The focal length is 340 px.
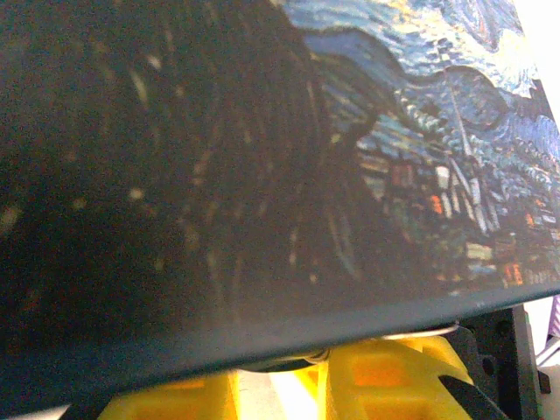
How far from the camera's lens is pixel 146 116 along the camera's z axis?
0.162 ft

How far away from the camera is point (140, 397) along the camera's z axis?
0.057 meters

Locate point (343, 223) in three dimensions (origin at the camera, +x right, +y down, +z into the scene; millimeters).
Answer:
(12, 2, 61)

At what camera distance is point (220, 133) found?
0.054 meters

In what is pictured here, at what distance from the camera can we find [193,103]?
2.06 inches

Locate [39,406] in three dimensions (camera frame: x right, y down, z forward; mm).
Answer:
(-27, 23, 40)

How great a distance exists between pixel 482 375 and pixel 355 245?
106 mm

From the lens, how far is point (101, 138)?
0.152 feet

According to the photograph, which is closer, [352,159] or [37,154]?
[37,154]

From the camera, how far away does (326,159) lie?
6.2 cm

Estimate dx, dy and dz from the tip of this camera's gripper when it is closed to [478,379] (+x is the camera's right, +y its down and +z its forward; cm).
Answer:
(7.4, 2.7, 3.2)

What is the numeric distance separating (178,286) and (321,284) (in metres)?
0.024

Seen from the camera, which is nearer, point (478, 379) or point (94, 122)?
point (94, 122)

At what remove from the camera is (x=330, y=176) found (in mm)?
62

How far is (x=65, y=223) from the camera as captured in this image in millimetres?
43

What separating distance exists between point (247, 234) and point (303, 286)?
0.042 feet

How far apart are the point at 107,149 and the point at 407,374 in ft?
0.211

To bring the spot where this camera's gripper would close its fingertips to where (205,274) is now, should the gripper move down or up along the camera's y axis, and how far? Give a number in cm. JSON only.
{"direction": "up", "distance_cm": 2.6}

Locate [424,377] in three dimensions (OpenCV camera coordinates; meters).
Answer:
(0.027, 0.030, 0.062)

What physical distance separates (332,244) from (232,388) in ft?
0.105

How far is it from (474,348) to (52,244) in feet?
0.469

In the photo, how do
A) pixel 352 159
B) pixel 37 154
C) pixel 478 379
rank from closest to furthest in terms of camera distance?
pixel 37 154
pixel 352 159
pixel 478 379

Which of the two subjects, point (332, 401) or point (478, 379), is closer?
point (332, 401)

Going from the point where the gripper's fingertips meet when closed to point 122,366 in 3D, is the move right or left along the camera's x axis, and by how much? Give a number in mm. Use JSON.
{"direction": "left", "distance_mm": 21}

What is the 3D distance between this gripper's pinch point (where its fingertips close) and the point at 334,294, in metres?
0.041

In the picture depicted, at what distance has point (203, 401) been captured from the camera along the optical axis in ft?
0.187

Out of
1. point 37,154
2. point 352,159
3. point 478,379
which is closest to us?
point 37,154
